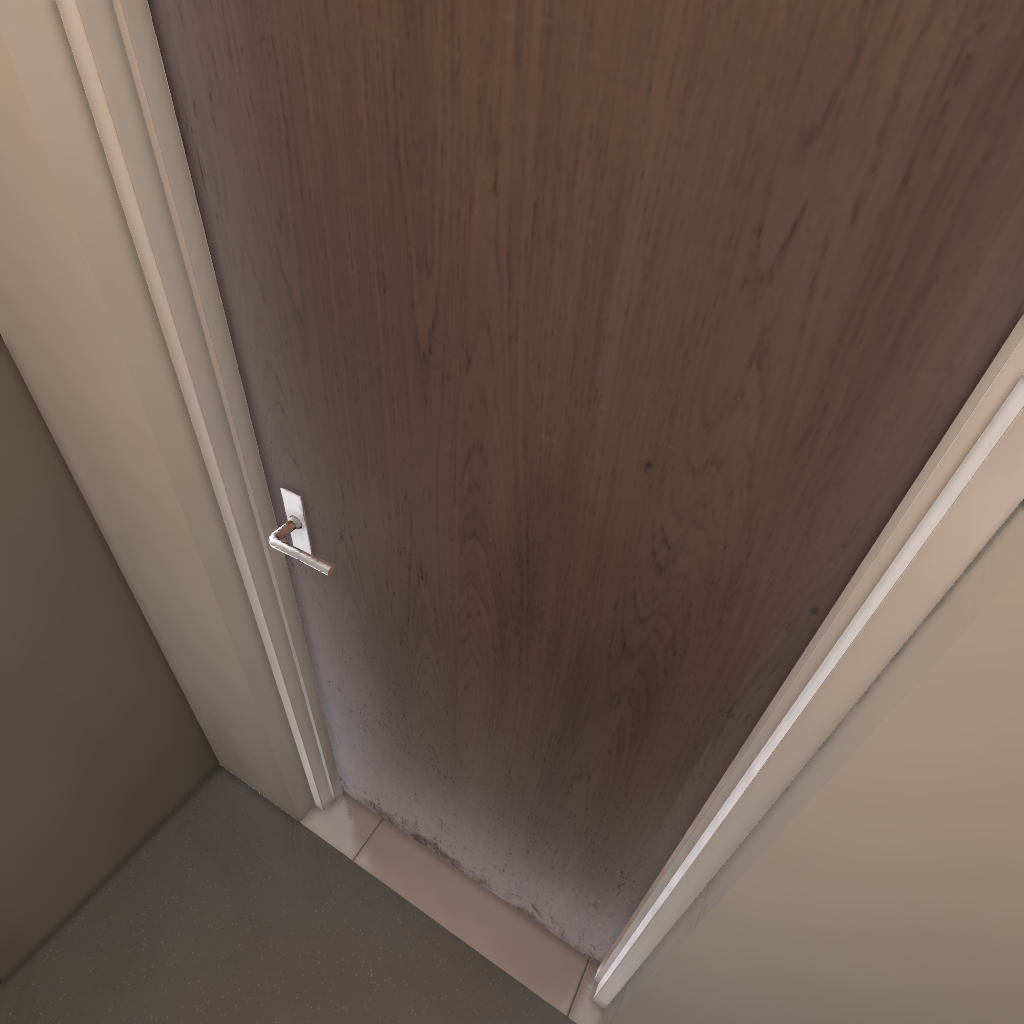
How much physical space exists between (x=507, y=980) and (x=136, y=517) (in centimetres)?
126.3

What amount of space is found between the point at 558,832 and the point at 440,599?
1.796ft

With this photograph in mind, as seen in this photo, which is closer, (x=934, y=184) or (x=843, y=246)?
(x=934, y=184)

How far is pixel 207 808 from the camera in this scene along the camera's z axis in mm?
1555

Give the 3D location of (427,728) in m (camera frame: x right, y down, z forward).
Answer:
(-0.161, 0.412, 1.119)

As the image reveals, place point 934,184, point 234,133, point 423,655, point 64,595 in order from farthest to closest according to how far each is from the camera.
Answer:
point 64,595 > point 423,655 > point 234,133 > point 934,184

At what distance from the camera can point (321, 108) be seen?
1.717 ft

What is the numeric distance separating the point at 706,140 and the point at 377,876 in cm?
164.2

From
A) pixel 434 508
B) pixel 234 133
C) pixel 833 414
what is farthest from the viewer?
pixel 434 508

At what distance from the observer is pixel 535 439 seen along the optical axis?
60.7 centimetres

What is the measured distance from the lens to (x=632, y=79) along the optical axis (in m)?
0.397

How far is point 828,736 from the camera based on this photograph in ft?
1.797

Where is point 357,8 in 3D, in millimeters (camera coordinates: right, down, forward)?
(-121, -395, 461)

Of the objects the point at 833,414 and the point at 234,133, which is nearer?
the point at 833,414

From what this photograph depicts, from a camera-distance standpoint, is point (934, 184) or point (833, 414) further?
point (833, 414)

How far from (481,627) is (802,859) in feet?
1.502

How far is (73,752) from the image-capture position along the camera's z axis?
3.941ft

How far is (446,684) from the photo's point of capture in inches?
38.85

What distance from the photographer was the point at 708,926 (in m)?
0.741

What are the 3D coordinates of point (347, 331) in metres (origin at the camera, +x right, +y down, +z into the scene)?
(-0.184, -0.202, 0.656)

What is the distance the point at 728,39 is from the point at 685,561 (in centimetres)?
41.6

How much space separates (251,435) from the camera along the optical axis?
0.855 meters

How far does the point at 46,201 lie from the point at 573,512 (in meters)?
0.632
